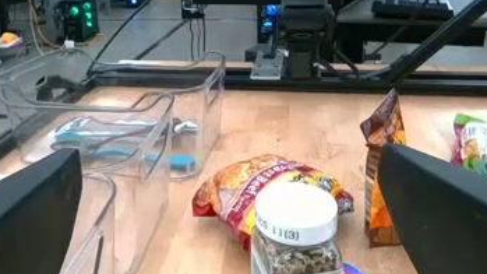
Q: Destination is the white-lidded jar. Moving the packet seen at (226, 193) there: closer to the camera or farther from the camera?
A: closer
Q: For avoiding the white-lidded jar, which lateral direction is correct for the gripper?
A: left
